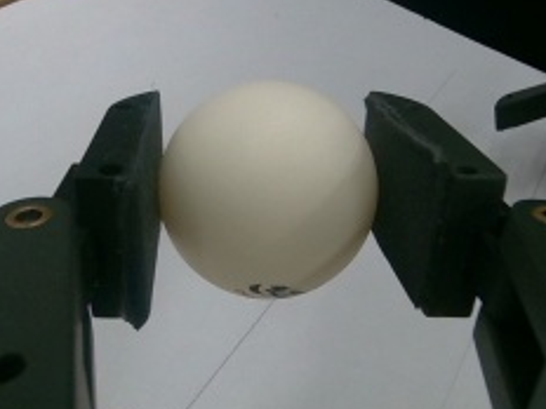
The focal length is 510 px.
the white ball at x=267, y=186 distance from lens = 93 mm
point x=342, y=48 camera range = 429 mm
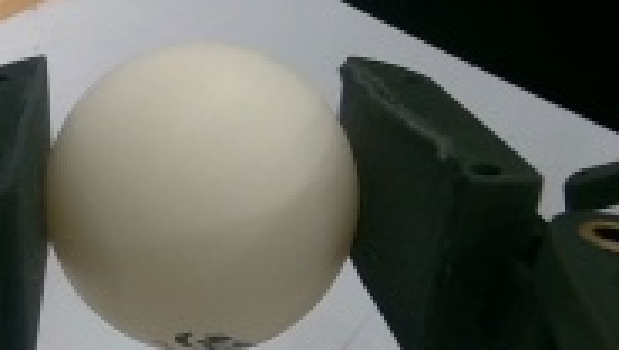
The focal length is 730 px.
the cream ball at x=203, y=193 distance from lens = 94 mm
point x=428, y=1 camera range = 1264 mm
